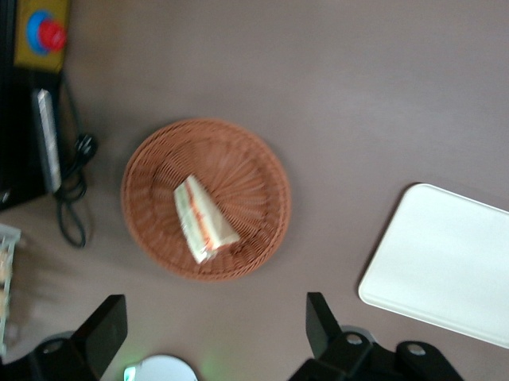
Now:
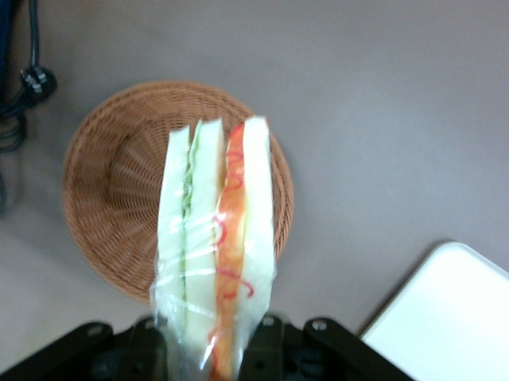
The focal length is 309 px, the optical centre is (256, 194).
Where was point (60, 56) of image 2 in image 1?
[95, 122]
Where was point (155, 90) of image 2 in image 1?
[170, 131]
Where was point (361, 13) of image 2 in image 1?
[303, 32]
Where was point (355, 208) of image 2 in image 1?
[337, 176]
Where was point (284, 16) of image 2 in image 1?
[247, 49]
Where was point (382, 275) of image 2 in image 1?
[370, 220]
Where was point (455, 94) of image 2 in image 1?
[390, 72]
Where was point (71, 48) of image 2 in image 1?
[101, 114]
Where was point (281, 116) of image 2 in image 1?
[264, 123]
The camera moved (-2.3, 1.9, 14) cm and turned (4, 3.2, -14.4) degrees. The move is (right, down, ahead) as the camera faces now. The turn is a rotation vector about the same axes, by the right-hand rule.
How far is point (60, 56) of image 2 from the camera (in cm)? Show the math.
Match in image 1: (95, 122)
Lens distortion: small
With the camera's turn undone = (95, 122) rotated by (-4, -3.2, 14.4) degrees = (97, 102)
Parallax in y = 102 - 56 = 46 px
Pixels from centre = 102 - 194 = -92 px
Depth = (focal length * move down - pixels from centre * move ahead) / parallax = (309 * 1.9 - (-92) * 14) / 46 = (587.1 - (-1288)) / 46 = 1875.1 / 46 = 40.8 cm
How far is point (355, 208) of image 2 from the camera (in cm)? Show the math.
Match in image 1: (337, 176)
Lens distortion: small
With the camera's turn undone = (337, 176) rotated by (-4, -3.2, 14.4) degrees = (318, 216)
Parallax in x = 318 - 355 = -37 px
Pixels from centre = 318 - 256 = 62 px
Depth = (focal length * move right - pixels from centre * move ahead) / parallax = (309 * (-2.3) - 62 * 14) / (-37) = (-710.7 - 868) / (-37) = -1578.7 / (-37) = 42.7 cm
